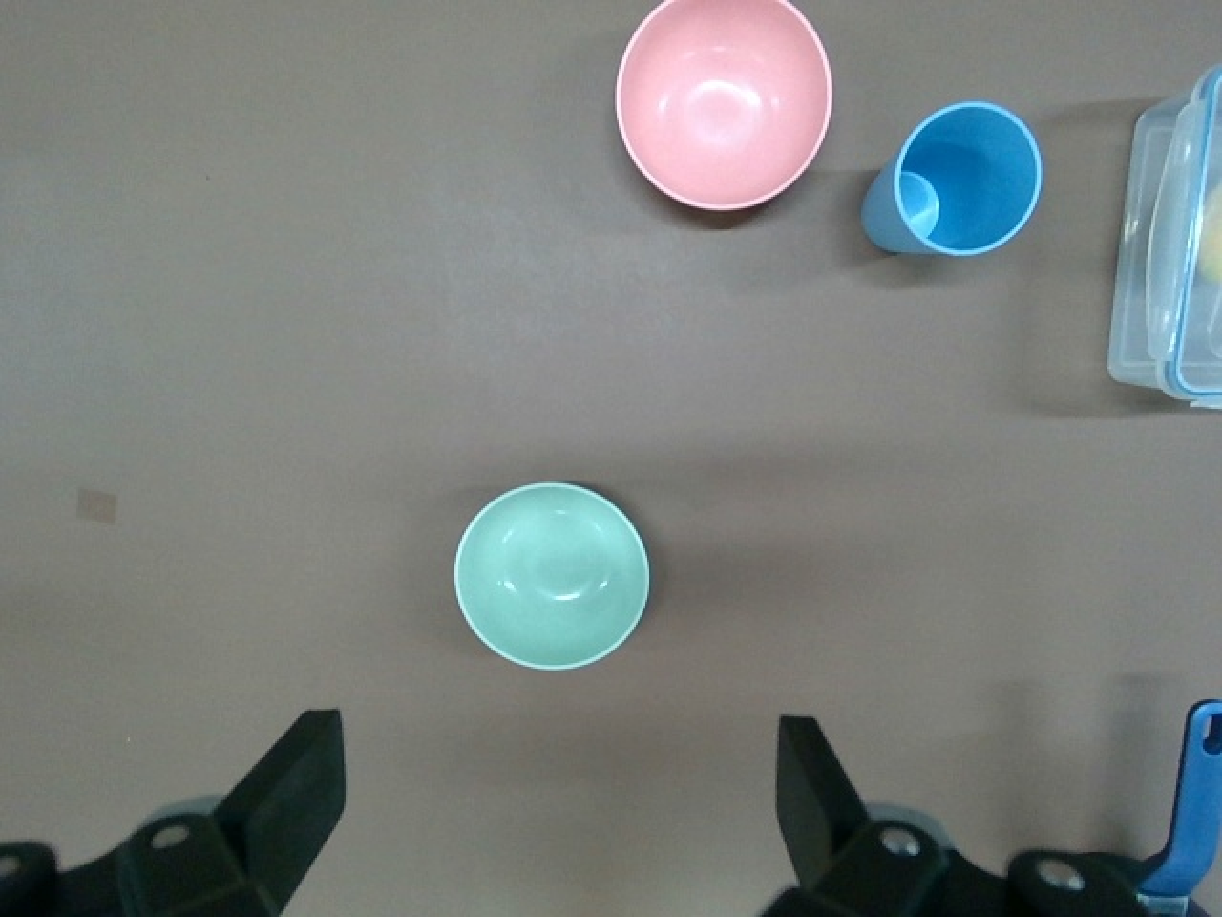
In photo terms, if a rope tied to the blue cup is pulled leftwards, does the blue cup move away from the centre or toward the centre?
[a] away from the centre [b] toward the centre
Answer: b
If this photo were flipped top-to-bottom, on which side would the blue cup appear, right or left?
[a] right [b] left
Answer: a
